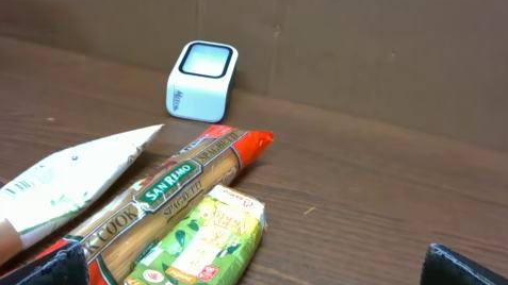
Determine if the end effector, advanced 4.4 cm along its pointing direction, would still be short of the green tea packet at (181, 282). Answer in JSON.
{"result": true}
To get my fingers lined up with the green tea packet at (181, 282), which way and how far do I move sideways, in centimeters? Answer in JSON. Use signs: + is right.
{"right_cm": -5.1}
